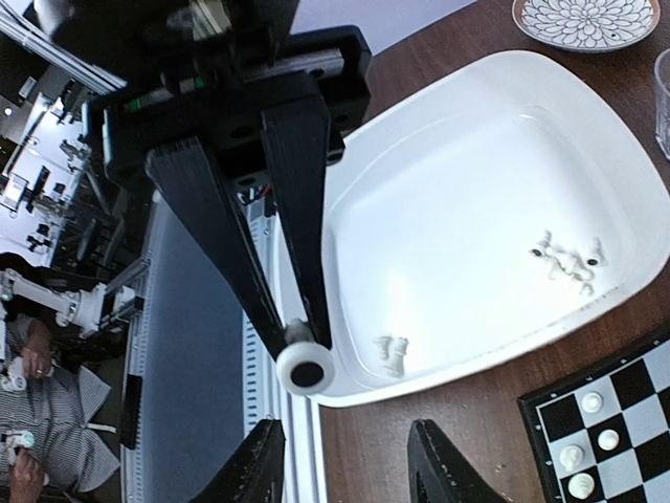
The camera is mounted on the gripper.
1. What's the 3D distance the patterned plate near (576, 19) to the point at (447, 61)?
about 205 mm
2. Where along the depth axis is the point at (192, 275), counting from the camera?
about 637 mm
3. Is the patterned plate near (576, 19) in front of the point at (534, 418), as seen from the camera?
no
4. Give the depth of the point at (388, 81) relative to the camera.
about 519 mm
